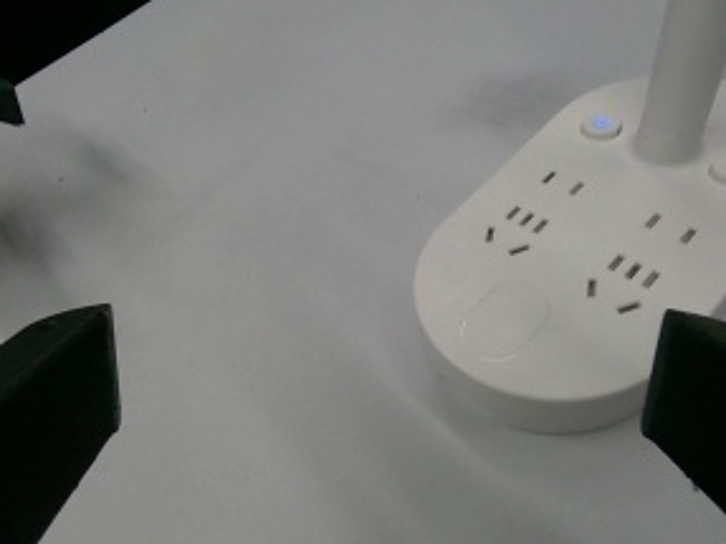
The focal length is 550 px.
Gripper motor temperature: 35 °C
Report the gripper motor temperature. The gripper motor temperature is 35 °C.
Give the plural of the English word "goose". Geese
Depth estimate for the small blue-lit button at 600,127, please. About 243 mm.
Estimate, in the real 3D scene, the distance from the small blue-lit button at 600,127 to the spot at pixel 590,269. About 74 mm.
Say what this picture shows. A white power strip with a rounded base and an upright post sits on a pale surface, with dark gripper fingers at the edges of the view.
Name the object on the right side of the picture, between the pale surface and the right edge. A white power strip
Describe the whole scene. A pale, slightly smudged surface fills most of the view, with a white device with socket slots and a thick post standing on the right. Dark gripper fingers reach in from the lower left and lower right, and another dark shape covers the upper left corner. The image is somewhat blurry and dim.
